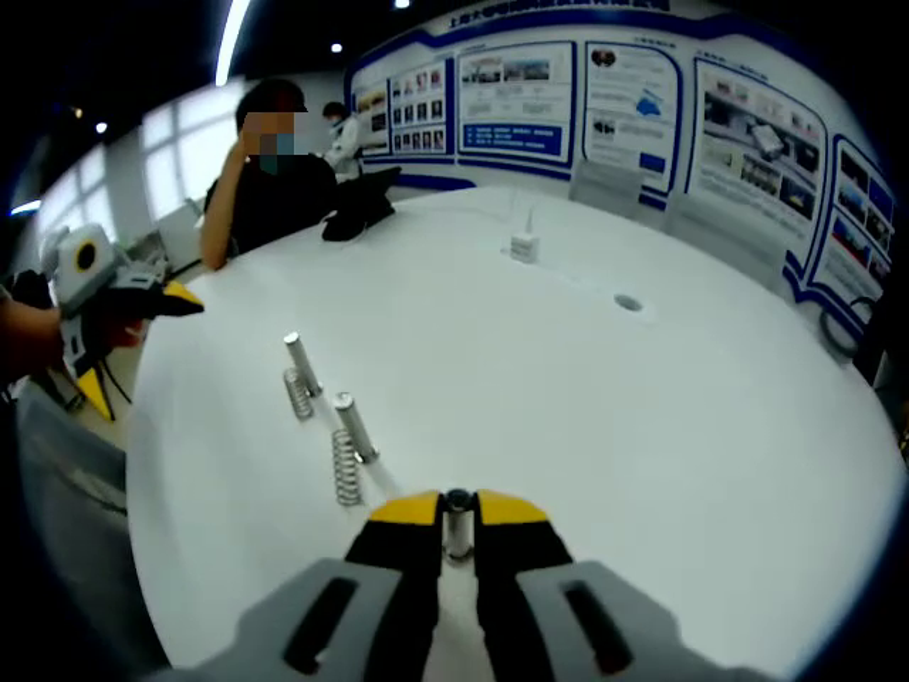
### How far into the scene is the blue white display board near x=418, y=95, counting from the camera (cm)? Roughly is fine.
Its depth is about 228 cm.

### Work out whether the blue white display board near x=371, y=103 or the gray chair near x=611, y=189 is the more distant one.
The blue white display board is the farther one.

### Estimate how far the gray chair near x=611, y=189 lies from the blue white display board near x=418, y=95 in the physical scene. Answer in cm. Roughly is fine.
I get 235 cm.

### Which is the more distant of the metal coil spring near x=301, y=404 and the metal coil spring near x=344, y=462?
The metal coil spring near x=301, y=404, by depth.

